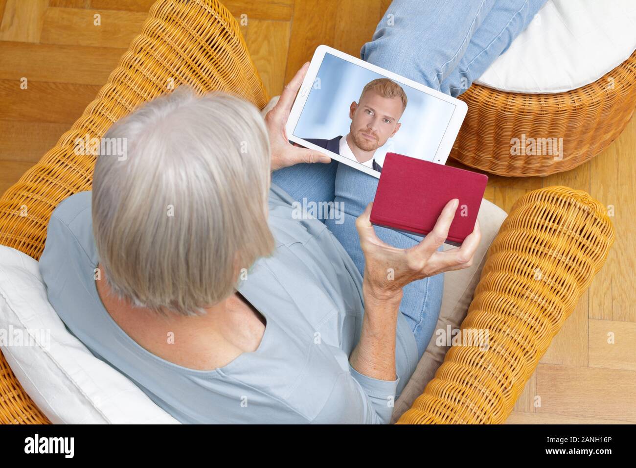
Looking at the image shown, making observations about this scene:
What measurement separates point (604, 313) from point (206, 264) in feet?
3.97

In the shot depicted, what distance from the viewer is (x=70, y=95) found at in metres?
1.81

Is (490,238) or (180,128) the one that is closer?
(180,128)

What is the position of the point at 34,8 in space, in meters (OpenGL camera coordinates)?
(-0.94, 0.75, -1.93)

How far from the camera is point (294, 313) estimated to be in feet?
2.79

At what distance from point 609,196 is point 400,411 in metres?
0.94

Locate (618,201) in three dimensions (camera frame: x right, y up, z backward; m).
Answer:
(0.81, 0.09, -1.57)

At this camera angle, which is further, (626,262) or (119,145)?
(626,262)

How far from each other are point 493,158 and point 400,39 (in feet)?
1.53

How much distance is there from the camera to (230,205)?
0.58 m

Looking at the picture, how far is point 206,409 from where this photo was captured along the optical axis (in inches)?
29.7

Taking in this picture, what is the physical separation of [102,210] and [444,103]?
2.58 ft

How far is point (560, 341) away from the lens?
1.45 m

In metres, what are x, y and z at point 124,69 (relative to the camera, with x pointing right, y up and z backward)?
(-0.37, 0.31, -1.11)

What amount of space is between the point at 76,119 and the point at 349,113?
102 cm

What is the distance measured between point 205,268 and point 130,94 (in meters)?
0.63

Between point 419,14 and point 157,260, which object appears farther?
point 419,14

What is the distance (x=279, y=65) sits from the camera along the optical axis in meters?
1.82

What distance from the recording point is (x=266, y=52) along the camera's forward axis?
184 centimetres

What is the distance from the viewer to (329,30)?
1.84 meters

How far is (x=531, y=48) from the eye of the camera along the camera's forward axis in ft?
4.31
